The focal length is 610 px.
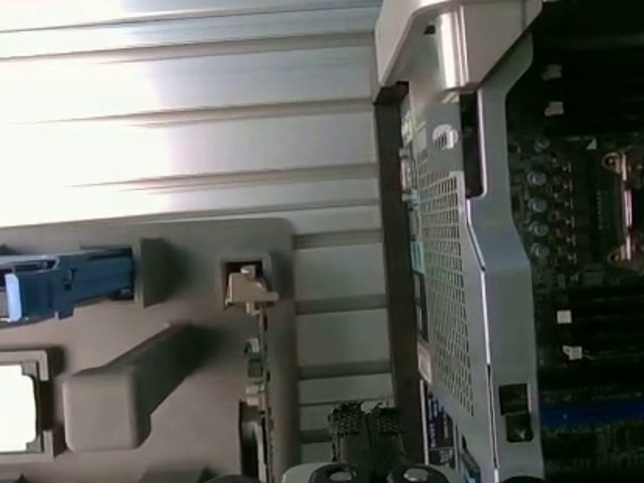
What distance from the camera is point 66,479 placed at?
0.367 meters

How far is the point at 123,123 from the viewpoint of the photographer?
0.372m

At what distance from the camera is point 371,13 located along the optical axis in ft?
1.207

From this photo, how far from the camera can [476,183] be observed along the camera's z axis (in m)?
0.220

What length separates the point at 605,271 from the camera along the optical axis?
0.351 m

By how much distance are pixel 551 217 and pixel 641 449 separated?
0.148 meters

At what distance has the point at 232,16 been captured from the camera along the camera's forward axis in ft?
1.212

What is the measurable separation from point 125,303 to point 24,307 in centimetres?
12.6

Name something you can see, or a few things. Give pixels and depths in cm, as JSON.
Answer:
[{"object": "case wall", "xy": [458, 228], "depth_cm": 23.0}, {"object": "holder", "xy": [170, 292], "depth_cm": 36.7}, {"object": "gpu", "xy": [251, 354], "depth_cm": 31.4}]

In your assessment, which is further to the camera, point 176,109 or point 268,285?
point 176,109

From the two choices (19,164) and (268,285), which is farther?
(19,164)

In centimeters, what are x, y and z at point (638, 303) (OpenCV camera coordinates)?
(18.4, 3.6, 35.0)

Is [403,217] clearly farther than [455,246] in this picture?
Yes

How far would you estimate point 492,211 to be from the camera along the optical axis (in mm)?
217

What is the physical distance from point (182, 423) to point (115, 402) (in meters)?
0.148

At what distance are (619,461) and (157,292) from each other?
28.8 cm

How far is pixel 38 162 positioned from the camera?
1.224 feet

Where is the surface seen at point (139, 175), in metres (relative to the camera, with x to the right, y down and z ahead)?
(-0.110, -0.040, 0.372)
